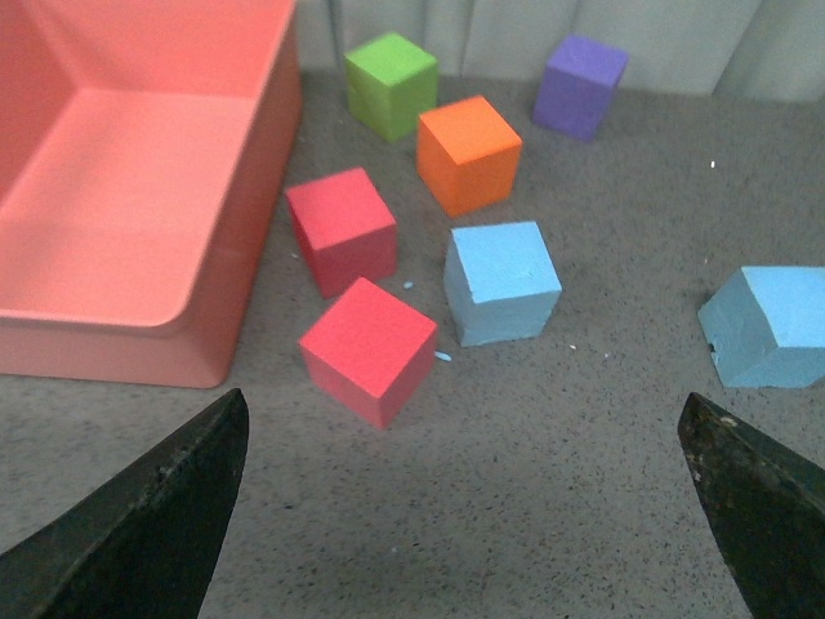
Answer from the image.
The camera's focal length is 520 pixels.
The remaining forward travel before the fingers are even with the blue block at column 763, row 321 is nineteen centimetres.
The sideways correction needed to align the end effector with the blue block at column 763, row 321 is twenty-one centimetres right.
